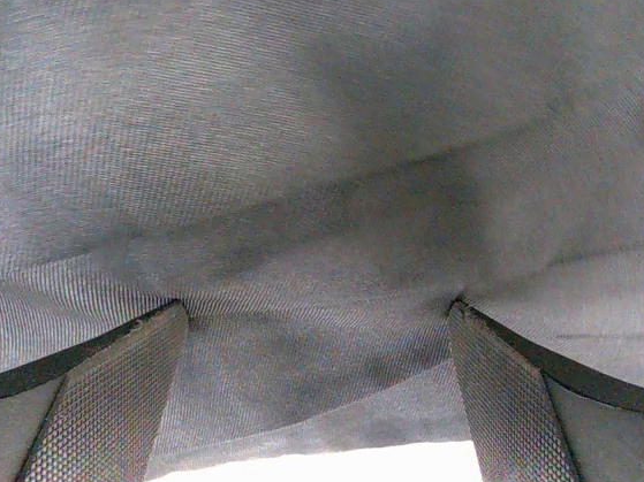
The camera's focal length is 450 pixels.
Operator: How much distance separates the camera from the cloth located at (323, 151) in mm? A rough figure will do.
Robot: 108 millimeters
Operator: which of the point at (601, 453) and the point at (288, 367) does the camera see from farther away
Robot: the point at (288, 367)
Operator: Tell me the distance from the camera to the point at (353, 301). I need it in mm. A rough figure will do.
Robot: 138 millimeters
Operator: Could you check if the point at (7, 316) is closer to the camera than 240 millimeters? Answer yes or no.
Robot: yes
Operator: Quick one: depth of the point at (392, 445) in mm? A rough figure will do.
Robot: 189 millimeters
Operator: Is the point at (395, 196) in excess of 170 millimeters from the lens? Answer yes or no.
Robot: no
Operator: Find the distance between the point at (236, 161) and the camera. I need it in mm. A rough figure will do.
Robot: 111 millimeters
